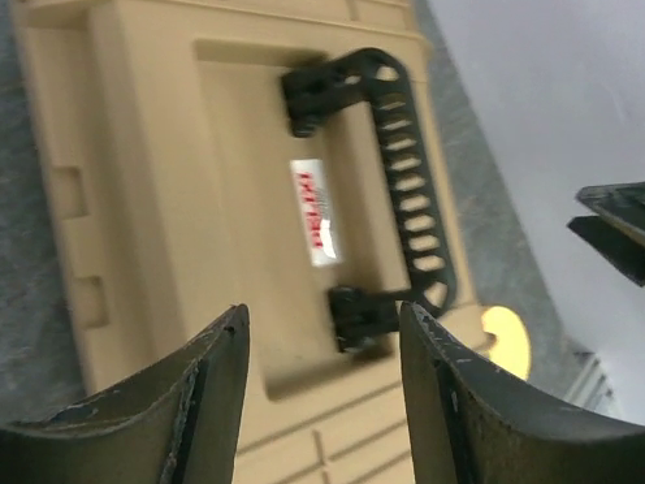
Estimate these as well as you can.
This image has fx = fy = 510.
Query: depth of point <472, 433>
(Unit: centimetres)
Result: 7.2 cm
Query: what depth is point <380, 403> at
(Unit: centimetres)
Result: 26.4 cm
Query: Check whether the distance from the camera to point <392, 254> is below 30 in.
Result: yes
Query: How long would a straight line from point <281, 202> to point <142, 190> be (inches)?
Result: 3.0 in
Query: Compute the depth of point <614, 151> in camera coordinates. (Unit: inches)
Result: 26.4 in
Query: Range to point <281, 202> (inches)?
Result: 10.5 in
